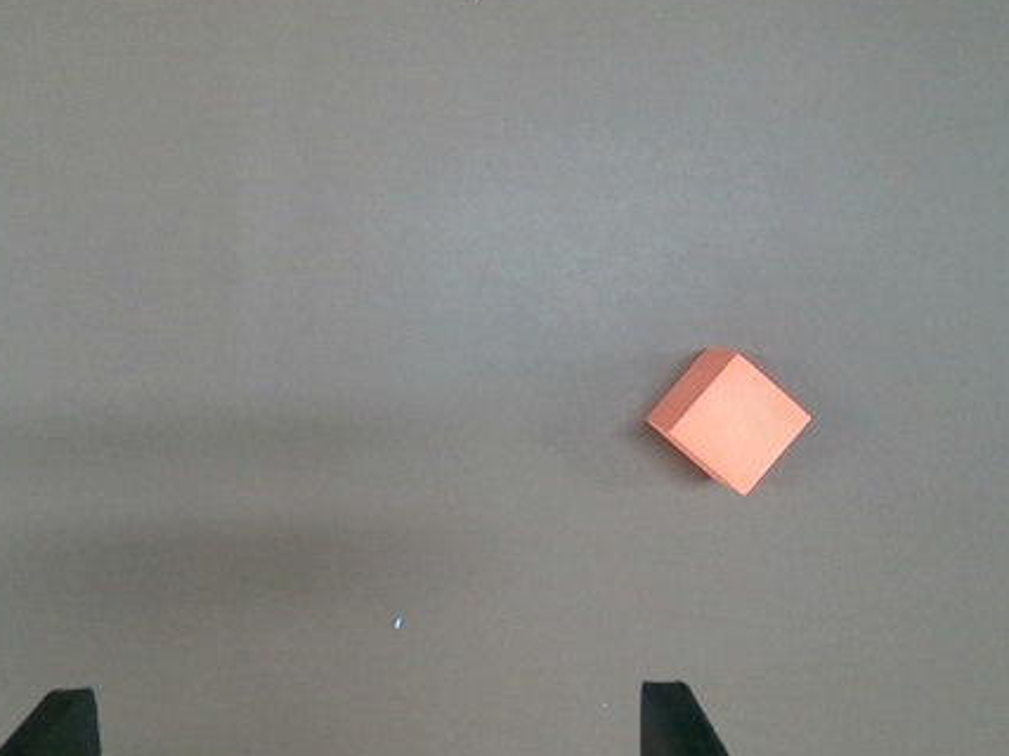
Operator: Any idea how wide the orange cube at (726, 416) is?
(a) 7.2 cm
(b) 12.5 cm
Robot: a
Operator: What depth does the camera see the orange cube at (726, 416) at?
(a) 52.9 cm
(b) 114.4 cm
Robot: a
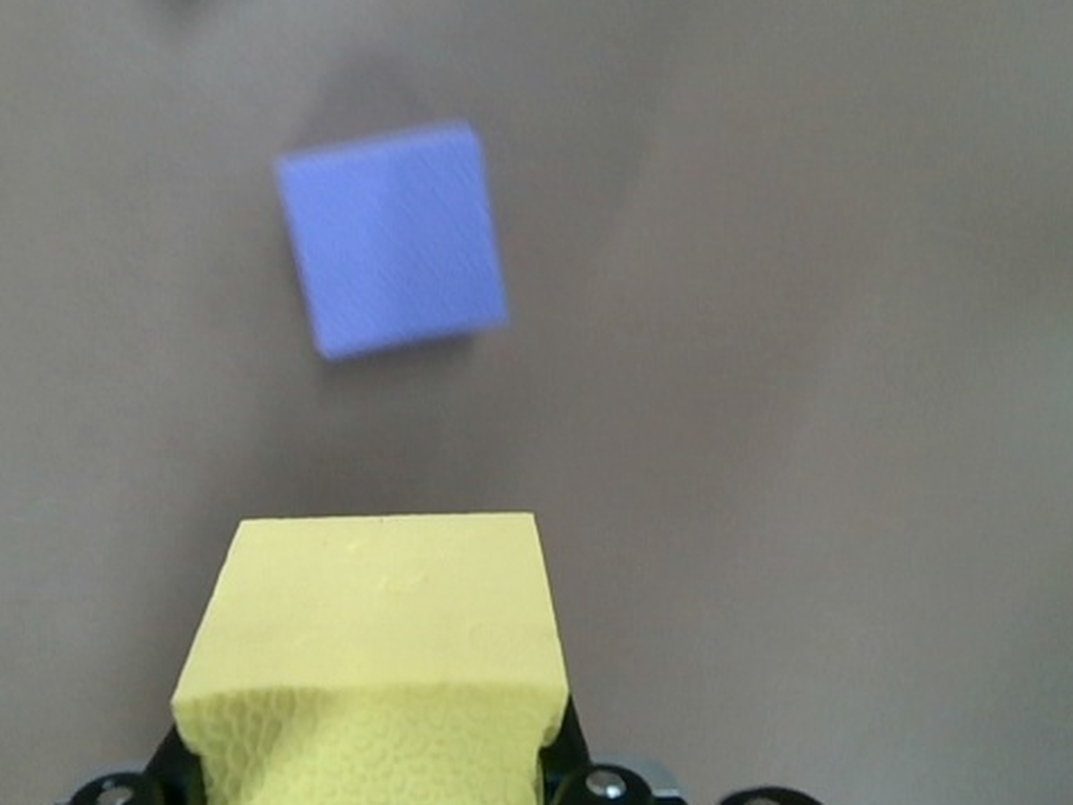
Operator: Any idea how wide the purple block at (386, 215) is?
(a) 9.6 cm
(b) 15.1 cm
(c) 6.1 cm
(d) 23.8 cm
Robot: c
Operator: What depth does the camera see the yellow foam cube at (373, 691) at?
(a) 18.7 cm
(b) 12.1 cm
Robot: b
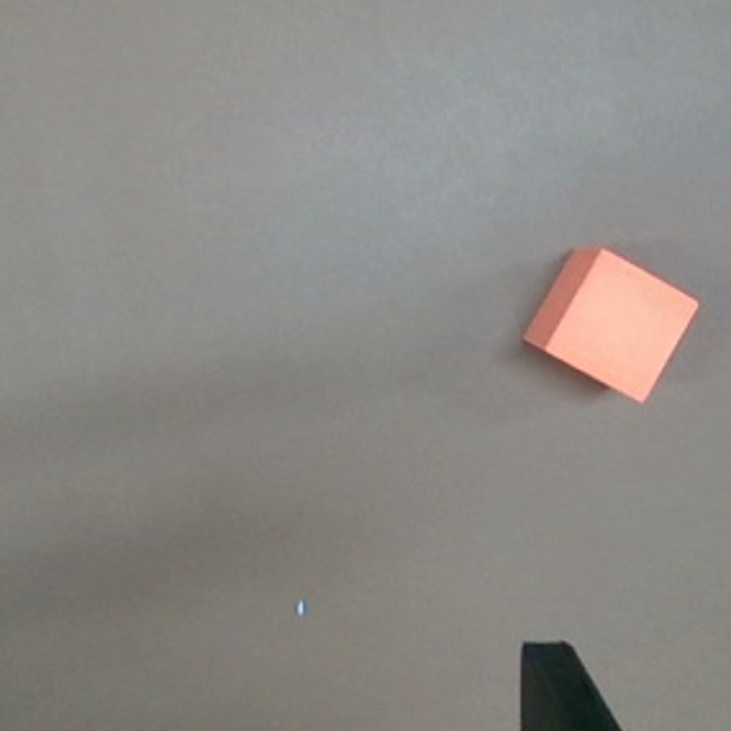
Operator: What depth does the camera see the orange cube at (614, 321) at?
(a) 24.8 cm
(b) 11.8 cm
(c) 52.0 cm
(d) 108.8 cm
Robot: c
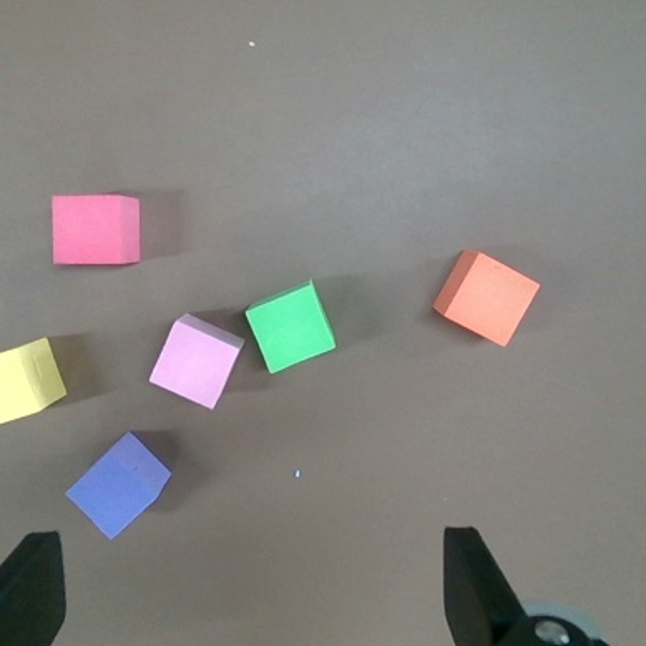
Operator: What depth does the camera see the yellow block at (10, 386) at?
(a) 56.2 cm
(b) 102.9 cm
(c) 30.7 cm
(d) 188.3 cm
Robot: a
